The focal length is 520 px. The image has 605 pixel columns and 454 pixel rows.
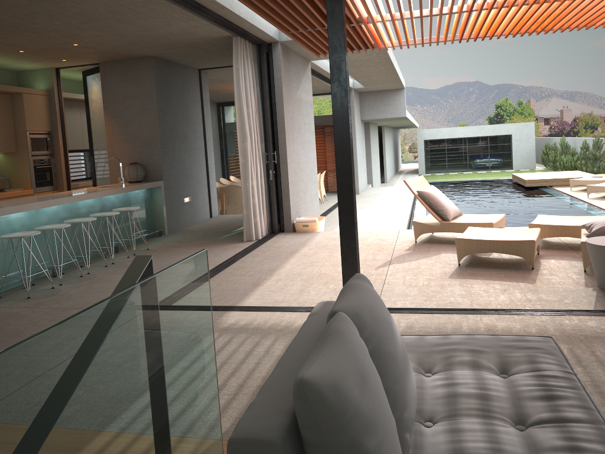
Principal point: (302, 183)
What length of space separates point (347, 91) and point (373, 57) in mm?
6622

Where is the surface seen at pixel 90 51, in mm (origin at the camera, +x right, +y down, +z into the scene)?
(-3203, -1981, 7873)

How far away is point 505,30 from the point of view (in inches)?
308

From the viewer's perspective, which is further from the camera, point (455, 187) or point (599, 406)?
point (455, 187)

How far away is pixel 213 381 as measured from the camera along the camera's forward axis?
2032 millimetres

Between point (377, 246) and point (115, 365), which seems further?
point (377, 246)

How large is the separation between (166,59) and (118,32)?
7.20ft

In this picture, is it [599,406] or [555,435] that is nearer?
[555,435]

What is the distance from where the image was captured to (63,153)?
917 cm

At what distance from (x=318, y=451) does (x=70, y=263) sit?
20.6 ft

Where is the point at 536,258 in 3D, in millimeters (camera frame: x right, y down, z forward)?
(2495, 805, 5574)

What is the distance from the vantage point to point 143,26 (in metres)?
6.55

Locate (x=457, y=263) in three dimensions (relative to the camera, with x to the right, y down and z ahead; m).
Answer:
(1.65, 0.86, 5.56)

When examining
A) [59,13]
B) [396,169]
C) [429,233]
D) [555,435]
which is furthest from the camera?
[396,169]

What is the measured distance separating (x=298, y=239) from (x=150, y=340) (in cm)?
605

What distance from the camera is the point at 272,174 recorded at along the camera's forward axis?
8056 millimetres

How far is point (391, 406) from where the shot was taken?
5.11 ft

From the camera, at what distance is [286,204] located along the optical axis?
27.0 ft

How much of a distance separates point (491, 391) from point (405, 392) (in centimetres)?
49

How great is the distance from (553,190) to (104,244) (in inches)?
463

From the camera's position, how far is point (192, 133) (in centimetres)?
987

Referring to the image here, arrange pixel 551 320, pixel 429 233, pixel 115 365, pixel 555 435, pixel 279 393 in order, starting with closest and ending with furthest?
pixel 279 393, pixel 115 365, pixel 555 435, pixel 551 320, pixel 429 233

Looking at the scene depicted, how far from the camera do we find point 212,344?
2036 millimetres
